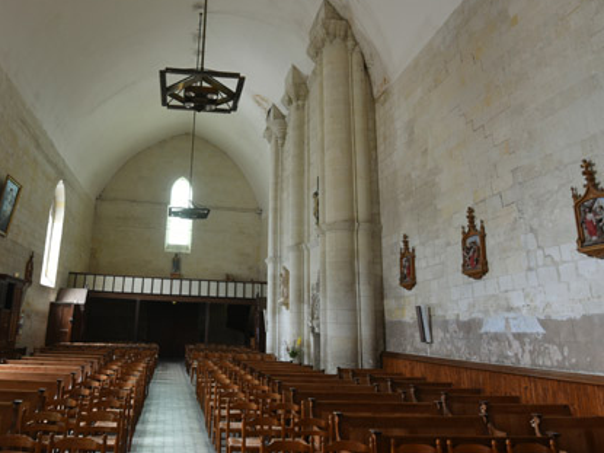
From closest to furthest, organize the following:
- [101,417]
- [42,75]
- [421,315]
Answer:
[101,417] → [421,315] → [42,75]

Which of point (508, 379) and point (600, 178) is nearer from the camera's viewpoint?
point (600, 178)

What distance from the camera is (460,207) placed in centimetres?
935

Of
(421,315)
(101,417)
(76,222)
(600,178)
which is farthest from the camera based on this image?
(76,222)

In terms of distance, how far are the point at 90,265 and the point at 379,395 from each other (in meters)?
21.1

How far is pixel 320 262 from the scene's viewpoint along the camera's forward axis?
526 inches

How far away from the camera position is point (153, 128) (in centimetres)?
2457

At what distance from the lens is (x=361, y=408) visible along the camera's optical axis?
6.22m

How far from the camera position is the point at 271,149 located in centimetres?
1999

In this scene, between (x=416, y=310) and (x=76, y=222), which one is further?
(x=76, y=222)

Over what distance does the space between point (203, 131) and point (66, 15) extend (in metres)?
14.3

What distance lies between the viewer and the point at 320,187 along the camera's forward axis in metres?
14.1

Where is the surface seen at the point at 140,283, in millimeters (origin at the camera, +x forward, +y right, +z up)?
(23152, -7114, -2494)

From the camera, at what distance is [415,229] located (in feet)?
35.8

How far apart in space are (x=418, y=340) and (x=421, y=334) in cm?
30

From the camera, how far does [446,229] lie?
386 inches

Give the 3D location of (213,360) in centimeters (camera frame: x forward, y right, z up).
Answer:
(1328, -221, -327)

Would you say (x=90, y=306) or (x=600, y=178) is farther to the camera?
(x=90, y=306)

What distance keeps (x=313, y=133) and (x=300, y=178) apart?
1.82m

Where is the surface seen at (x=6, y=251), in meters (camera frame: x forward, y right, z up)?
(12.98, -7.55, -0.65)

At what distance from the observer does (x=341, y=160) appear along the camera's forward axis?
1273 centimetres

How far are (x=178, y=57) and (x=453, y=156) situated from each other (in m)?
12.4

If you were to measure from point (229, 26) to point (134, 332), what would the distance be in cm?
1409
